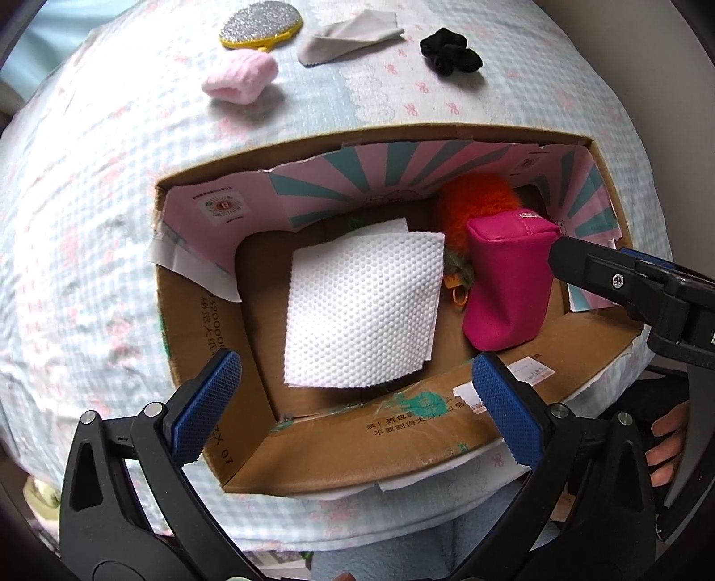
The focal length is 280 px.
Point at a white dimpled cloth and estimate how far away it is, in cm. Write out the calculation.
Position in the image: (363, 297)
Edges: (361, 387), (366, 228)
Apparent size = sqrt((366 - 361)^2 + (387 - 228)^2) = 159 px
Physical size ≈ 10.0 cm
Distance from the camera = focal length * physical size / apparent size = 280 * 10.0 / 159 = 17.6 cm
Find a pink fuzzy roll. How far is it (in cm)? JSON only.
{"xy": [241, 73], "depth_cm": 17.4}
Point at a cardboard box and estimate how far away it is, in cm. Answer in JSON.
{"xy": [279, 438], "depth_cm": 15.4}
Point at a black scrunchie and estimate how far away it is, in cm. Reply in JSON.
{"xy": [445, 49], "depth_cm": 20.3}
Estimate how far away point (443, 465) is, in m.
0.109
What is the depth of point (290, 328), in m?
0.168
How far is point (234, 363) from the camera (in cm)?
10.6
